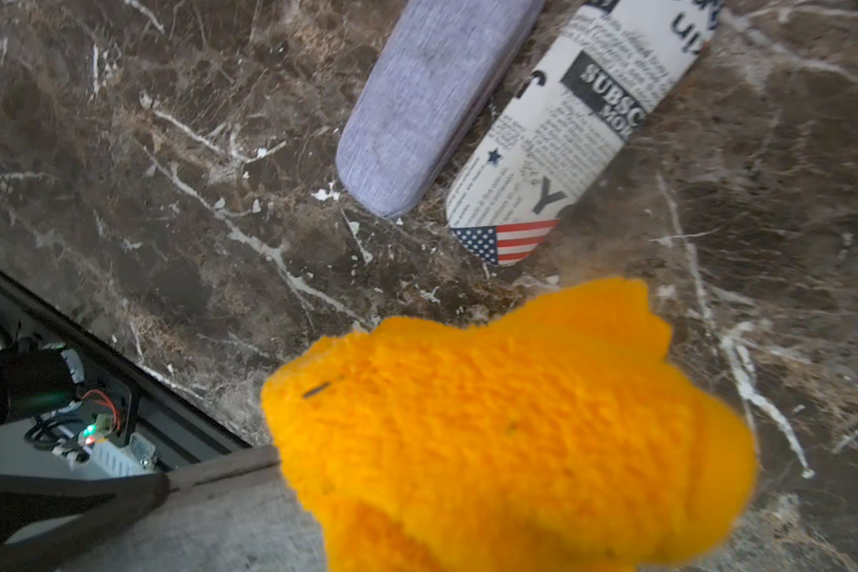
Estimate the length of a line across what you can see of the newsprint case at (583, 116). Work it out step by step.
True size ~ 5.8 cm
Edge pixels: (531, 72), (622, 148)
Apparent size = sqrt((622 - 531)**2 + (148 - 72)**2) = 119 px
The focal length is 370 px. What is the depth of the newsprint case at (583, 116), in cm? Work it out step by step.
Depth = focal length * true size / apparent size = 370 * 5.8 / 119 = 18.0 cm
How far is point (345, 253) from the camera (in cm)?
27.7
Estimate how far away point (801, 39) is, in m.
0.18
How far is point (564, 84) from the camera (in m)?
0.18
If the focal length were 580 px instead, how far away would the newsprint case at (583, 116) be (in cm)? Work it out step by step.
Depth = focal length * true size / apparent size = 580 * 5.8 / 119 = 28.3 cm
